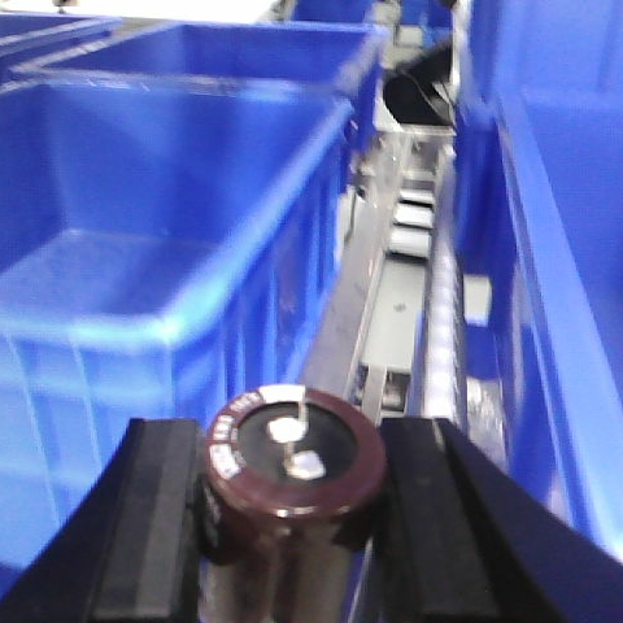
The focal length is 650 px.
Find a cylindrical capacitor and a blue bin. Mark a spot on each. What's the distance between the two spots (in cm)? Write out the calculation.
Cylindrical capacitor: pixel (295, 454), depth ~ 9.6 cm
Blue bin: pixel (104, 253), depth ~ 63.9 cm
Offset in the image plane ~ 19.1 cm
Depth offset = 63.9 - 9.6 = 54.3 cm
Total distance = sqrt(offset in the image plane**2 + depth offset**2) = sqrt(19.1**2 + 54.3**2) = 57.6 cm
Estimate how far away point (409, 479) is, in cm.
9.4
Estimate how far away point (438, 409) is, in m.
0.478
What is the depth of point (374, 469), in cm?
9.4
